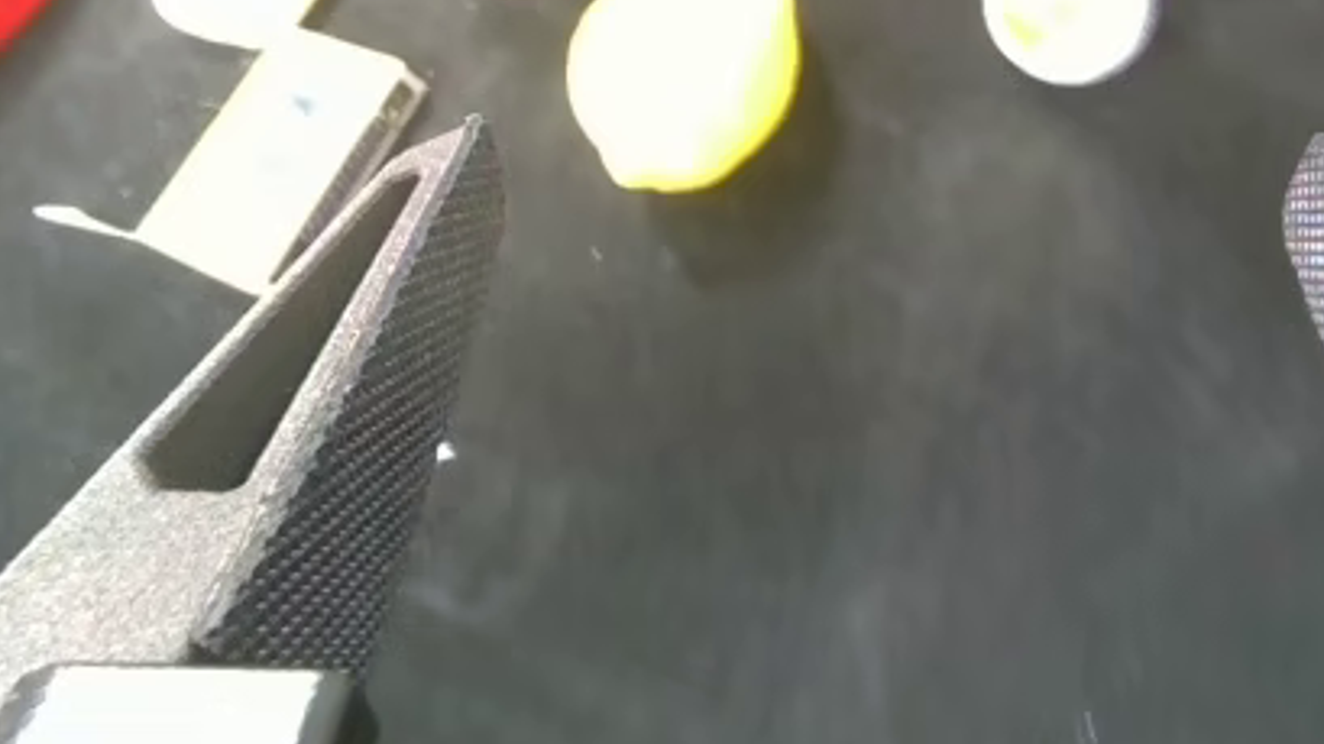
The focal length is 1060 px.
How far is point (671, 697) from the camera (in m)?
0.29
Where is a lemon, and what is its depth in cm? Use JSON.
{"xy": [681, 76], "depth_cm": 32.0}
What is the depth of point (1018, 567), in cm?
27.8
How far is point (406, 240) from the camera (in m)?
0.11
